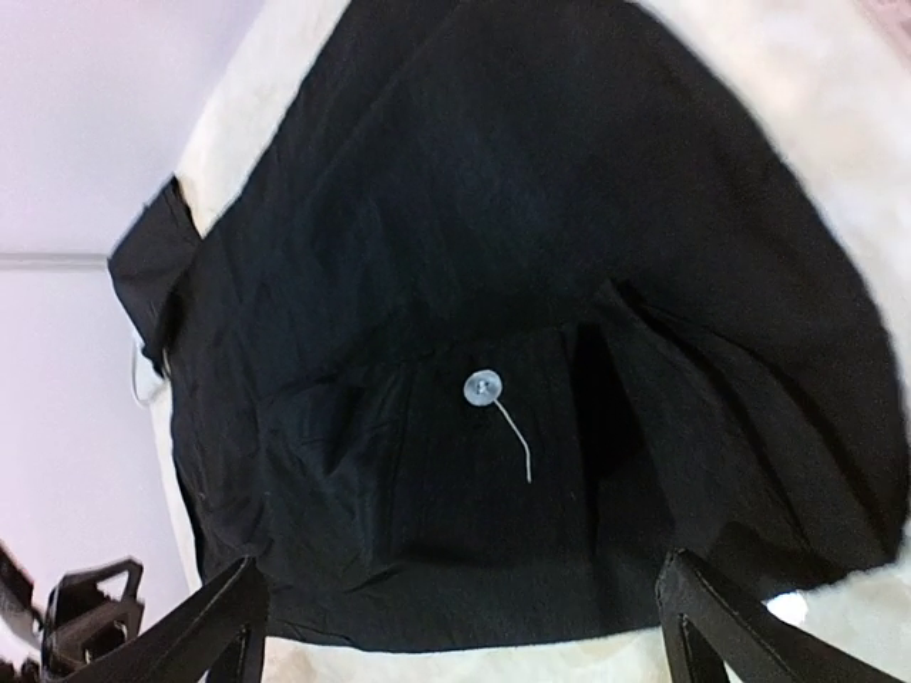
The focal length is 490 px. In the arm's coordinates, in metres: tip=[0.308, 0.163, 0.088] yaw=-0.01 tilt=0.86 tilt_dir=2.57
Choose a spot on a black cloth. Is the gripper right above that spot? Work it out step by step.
Black cloth: pixel (520, 191)
Spot straight below the gripper: (523, 557)
Gap right in the picture ≈ -0.038 m
Gap up in the picture ≈ 0.105 m
Picture right, in the arm's axes = (cos(yaw), sin(yaw)) = (cos(-0.01), sin(-0.01)) = (1.000, -0.010)
Picture up, in the arm's axes = (-sin(yaw), cos(yaw)) = (0.010, 1.000)
Move = gap right · picture right + gap up · picture up = -0.038 · (1.000, -0.010) + 0.105 · (0.010, 1.000) = (-0.037, 0.105) m
New position = tip + move = (0.308, 0.163) + (-0.037, 0.105) = (0.271, 0.268) m
Length of the move = √((-0.037)² + 0.105²) = 0.111 m
Lined up (within 0.02 m)? 0.111 ≥ 0.02, so no
